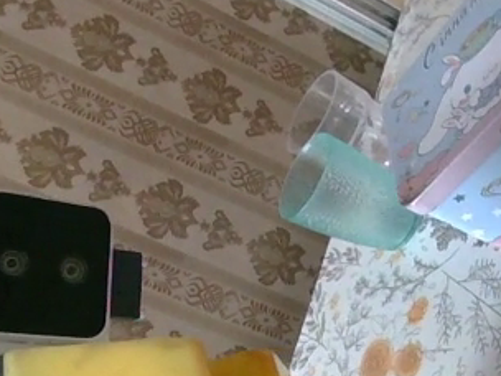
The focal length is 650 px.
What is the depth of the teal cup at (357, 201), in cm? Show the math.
Real size ~ 11.4 cm
Endpoints: (290, 168), (414, 230)
Size in the image = sqrt((414 - 290)**2 + (230 - 168)**2) = 139 px
Depth = focal length * real size / size in the image = 650 * 11.4 / 139 = 53.3 cm
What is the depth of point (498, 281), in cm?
40.8
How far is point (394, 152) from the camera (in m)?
0.444
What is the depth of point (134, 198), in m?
0.695
